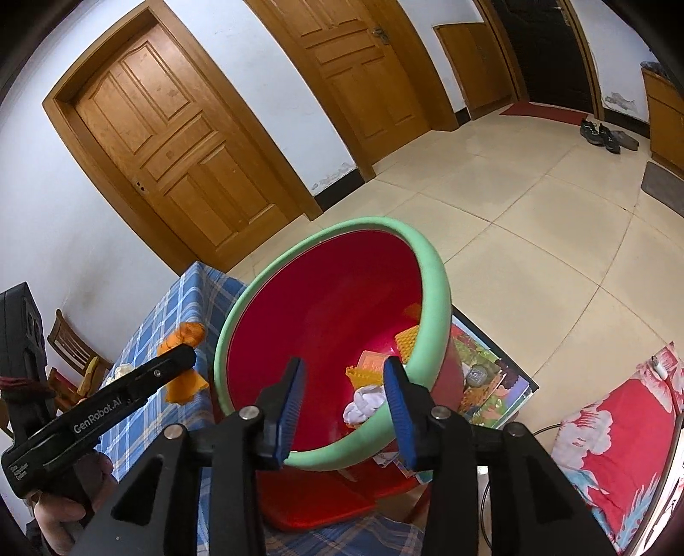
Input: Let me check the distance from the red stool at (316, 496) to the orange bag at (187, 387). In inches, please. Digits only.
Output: 7.3
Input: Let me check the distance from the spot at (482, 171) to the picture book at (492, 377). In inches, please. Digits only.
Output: 49.0
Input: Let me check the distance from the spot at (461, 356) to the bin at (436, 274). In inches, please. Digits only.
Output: 10.8
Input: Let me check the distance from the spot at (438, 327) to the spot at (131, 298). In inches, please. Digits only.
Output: 75.5
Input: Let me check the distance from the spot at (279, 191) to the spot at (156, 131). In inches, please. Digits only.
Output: 39.0
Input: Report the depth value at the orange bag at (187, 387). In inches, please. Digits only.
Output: 6.1
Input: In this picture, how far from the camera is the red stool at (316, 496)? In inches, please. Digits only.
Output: 8.7
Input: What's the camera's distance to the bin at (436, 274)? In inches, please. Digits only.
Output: 6.5
